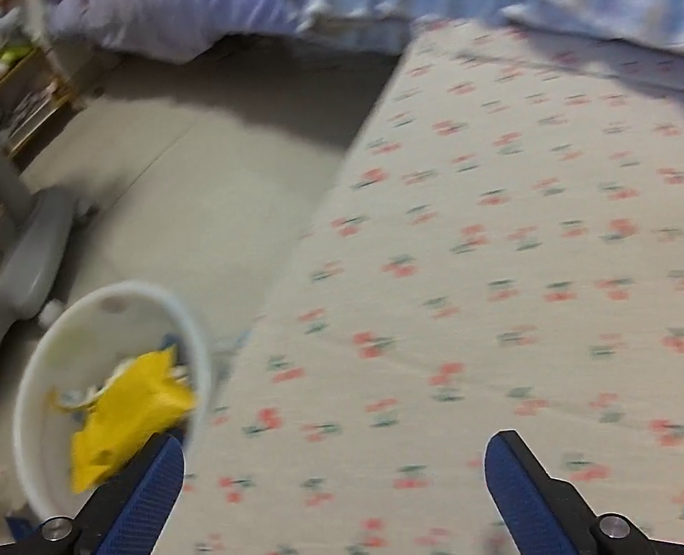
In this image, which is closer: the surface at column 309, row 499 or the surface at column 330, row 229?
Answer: The surface at column 309, row 499
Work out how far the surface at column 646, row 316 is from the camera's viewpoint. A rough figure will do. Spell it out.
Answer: Eighteen centimetres
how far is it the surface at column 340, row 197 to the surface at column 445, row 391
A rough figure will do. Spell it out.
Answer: Fourteen centimetres
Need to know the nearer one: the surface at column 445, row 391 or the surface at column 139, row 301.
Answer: The surface at column 445, row 391
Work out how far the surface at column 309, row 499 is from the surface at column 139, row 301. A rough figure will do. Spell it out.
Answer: Twenty centimetres
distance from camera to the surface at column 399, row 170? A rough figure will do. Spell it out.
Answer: Twenty-seven centimetres
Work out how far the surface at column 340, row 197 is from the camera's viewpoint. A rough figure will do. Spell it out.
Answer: Twenty-seven centimetres
